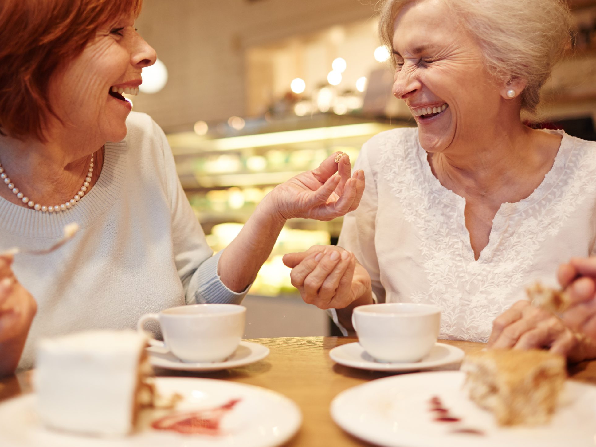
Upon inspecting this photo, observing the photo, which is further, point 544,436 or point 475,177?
point 475,177

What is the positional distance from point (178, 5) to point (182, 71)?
1027 millimetres

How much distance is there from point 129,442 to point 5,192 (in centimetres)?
83

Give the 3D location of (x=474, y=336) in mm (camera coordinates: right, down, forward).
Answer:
(456, 292, 1538)

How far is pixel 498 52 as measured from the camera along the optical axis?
1625mm

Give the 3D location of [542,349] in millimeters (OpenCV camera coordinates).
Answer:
(431, 222, 1047)

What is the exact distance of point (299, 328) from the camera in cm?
332

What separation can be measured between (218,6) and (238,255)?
7.86 metres

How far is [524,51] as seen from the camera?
1628 mm

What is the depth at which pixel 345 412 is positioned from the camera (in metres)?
0.73

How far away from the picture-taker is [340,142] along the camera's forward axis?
376 cm

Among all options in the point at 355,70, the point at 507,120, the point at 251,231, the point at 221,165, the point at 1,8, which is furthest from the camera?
the point at 355,70

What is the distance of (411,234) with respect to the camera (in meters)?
1.70

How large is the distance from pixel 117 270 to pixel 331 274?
1.69 feet

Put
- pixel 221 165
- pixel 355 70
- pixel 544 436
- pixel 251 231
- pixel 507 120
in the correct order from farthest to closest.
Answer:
pixel 355 70 > pixel 221 165 > pixel 507 120 > pixel 251 231 > pixel 544 436

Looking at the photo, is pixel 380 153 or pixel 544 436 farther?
pixel 380 153

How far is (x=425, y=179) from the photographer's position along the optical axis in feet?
5.79

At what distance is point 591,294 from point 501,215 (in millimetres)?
805

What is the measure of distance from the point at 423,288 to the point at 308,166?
244 centimetres

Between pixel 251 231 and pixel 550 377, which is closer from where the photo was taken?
pixel 550 377

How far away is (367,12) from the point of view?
22.0 ft

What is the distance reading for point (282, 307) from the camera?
345cm

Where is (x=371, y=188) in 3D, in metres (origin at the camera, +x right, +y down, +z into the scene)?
(0.23, -0.11, 1.82)
